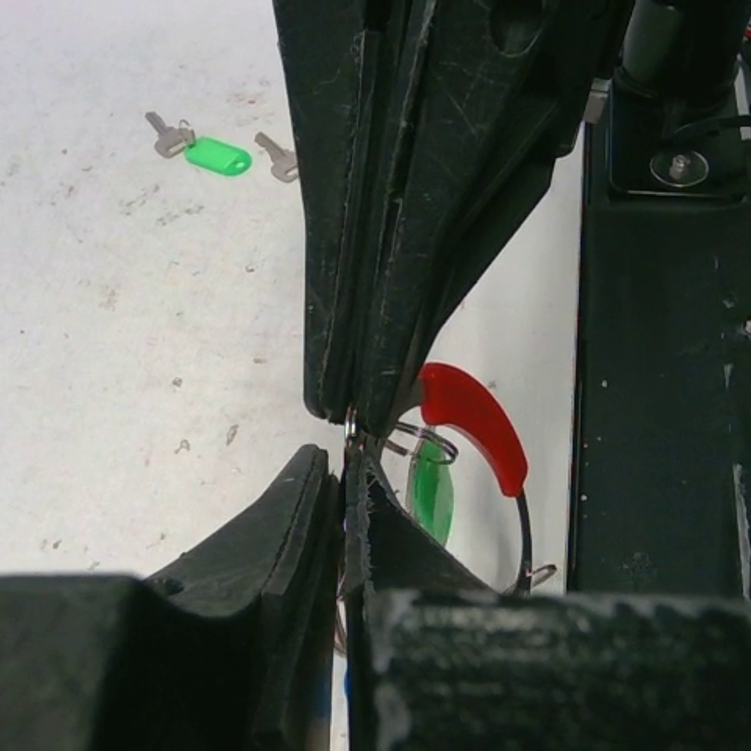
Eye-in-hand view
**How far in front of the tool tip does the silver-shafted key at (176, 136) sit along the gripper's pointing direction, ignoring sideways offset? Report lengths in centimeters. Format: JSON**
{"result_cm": 32.5}

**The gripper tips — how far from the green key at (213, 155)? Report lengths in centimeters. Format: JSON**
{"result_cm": 33.8}

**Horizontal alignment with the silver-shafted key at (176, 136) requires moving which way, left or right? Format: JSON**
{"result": "left"}

